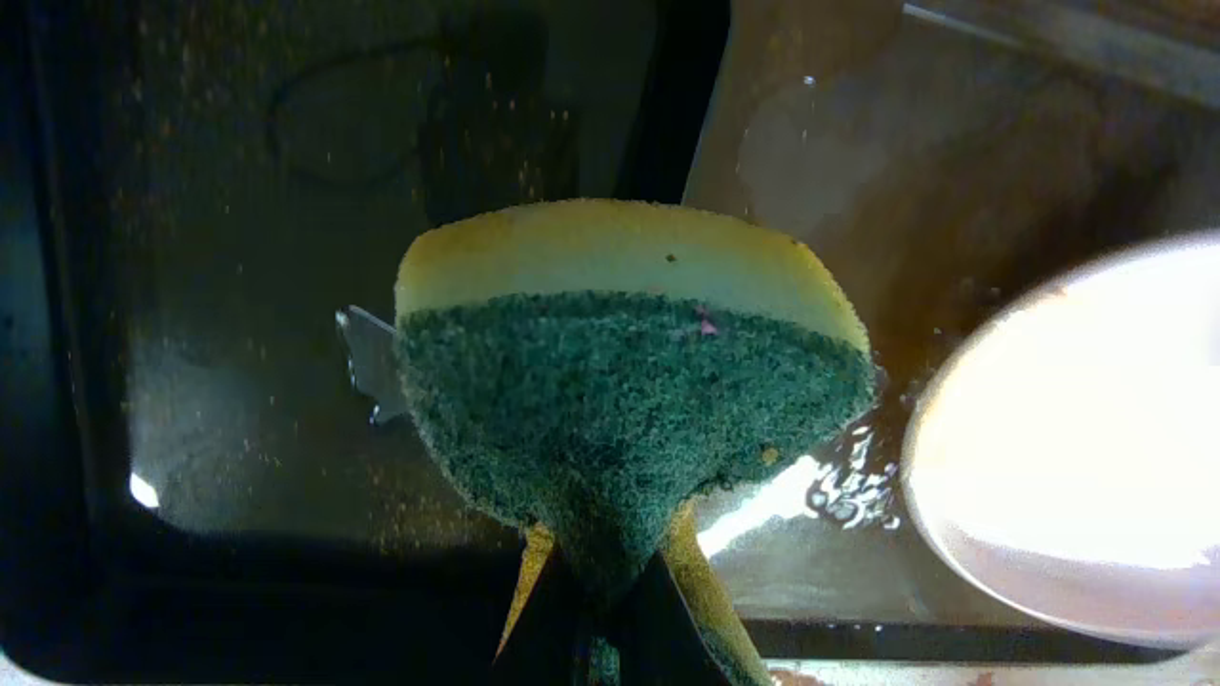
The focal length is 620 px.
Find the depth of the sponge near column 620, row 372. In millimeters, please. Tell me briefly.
The camera sees the sponge near column 620, row 372 at a depth of 74 millimeters.
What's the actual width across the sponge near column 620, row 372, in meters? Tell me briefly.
Edge to edge, the sponge near column 620, row 372 spans 0.055 meters.
